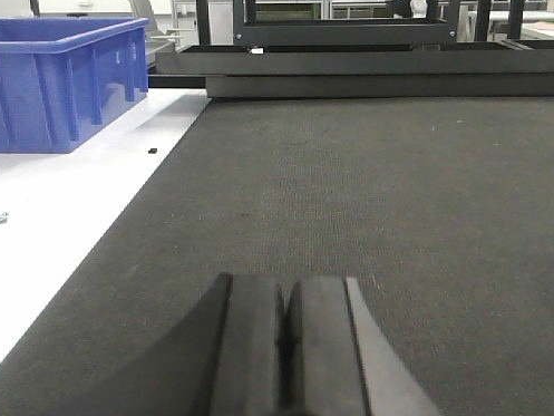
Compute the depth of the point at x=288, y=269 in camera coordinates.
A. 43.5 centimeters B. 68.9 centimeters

A

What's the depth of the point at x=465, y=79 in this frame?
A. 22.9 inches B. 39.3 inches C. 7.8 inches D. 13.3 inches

B

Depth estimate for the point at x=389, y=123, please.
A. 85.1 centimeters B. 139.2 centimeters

A

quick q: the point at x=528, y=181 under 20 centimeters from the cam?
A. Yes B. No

B

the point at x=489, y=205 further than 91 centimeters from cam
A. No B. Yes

A

